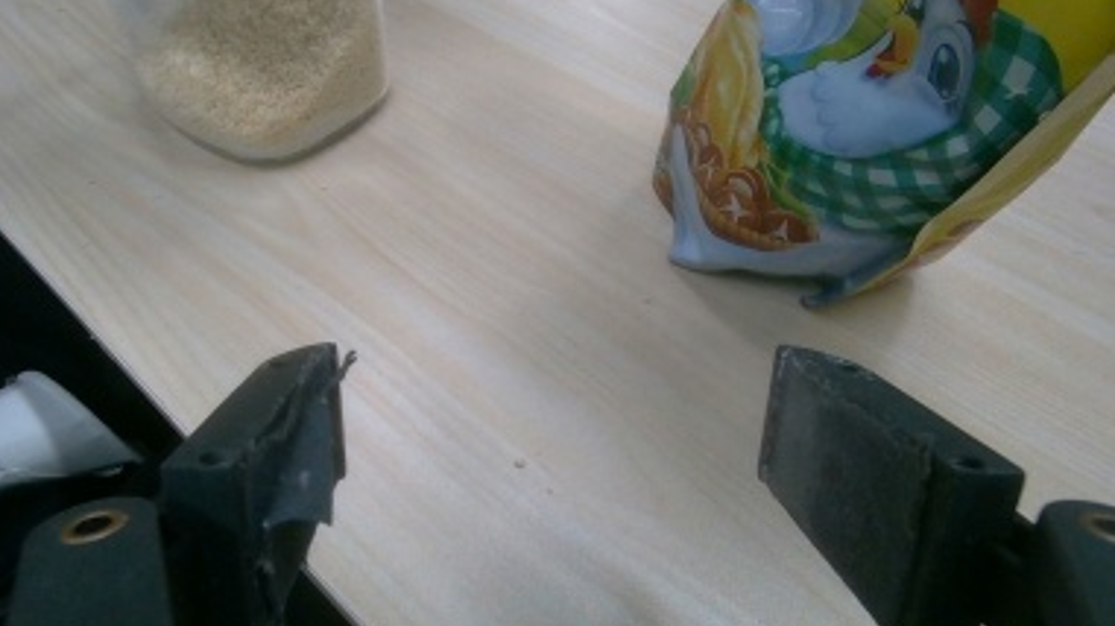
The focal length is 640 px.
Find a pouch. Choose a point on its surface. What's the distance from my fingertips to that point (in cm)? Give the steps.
Where the fingertips would meet: pixel (543, 376), depth: about 11.2 cm
Pouch: pixel (885, 121), depth: about 12.7 cm
Ahead = object depth - fingertip depth = 12.7 - 11.2 = 1.5 cm
Right of the fingertips: about 7.0 cm
Down from the fingertips: about -5.0 cm
Straight-line distance = sqrt(ahead^2 + right^2 + down^2) = sqrt(1.5^2 + 7.0^2 + (-5.0)^2) = 8.7 cm
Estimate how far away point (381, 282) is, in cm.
18.4
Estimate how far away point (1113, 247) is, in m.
0.202
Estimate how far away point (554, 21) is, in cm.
27.8
